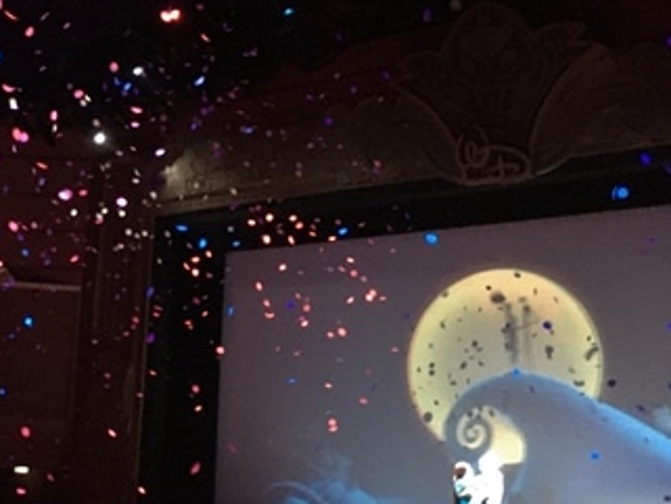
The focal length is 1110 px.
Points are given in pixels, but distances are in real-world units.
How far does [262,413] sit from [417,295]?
1.62 m

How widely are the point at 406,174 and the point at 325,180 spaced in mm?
661

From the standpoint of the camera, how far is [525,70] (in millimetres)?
7340

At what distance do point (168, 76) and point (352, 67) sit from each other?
1369mm

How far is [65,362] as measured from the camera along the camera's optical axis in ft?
29.8

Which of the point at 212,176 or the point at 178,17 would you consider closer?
the point at 178,17

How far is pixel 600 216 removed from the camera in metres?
7.85

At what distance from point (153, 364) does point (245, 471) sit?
114 centimetres

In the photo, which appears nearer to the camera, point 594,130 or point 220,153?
point 594,130

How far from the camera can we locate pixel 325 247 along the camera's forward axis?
8.93 m

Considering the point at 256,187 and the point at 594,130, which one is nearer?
the point at 594,130

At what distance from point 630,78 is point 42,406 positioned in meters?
5.22

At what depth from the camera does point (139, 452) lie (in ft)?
28.5

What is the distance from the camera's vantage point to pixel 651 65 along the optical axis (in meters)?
7.05

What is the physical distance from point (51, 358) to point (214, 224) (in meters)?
1.77

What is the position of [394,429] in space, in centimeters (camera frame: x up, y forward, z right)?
(-132, 835, 43)

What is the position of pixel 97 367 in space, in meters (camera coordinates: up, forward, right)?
(-0.94, 8.94, -1.94)

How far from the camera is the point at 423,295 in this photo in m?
8.41

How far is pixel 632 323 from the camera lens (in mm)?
7608

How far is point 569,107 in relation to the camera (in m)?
7.22

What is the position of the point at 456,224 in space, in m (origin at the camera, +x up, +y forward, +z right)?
(0.20, 8.36, 0.89)
